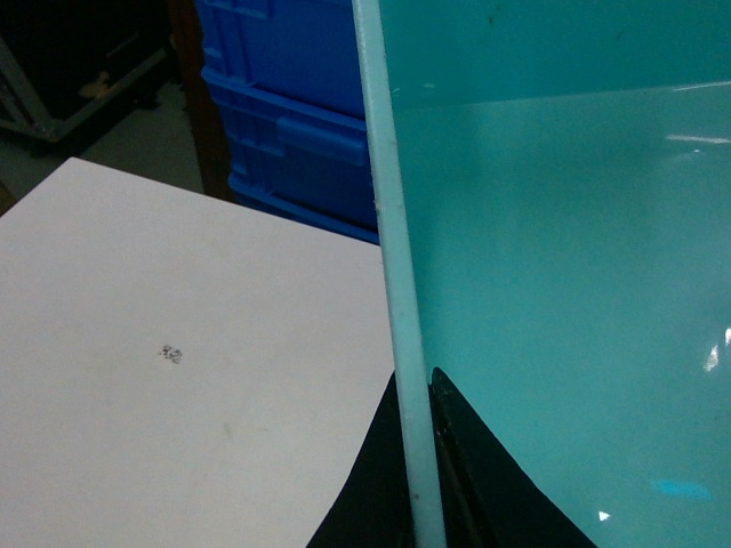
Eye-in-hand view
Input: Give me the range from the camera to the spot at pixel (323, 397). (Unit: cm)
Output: 37.9
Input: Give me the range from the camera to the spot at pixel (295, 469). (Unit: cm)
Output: 34.4
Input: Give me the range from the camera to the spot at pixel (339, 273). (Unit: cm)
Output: 45.2
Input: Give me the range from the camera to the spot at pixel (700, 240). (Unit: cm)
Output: 17.2
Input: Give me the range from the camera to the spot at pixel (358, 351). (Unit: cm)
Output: 40.6
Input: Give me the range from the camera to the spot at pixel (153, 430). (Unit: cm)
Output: 35.7
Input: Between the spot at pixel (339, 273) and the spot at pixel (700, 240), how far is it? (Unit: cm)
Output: 32.1
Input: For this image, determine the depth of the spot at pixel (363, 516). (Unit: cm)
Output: 6.2
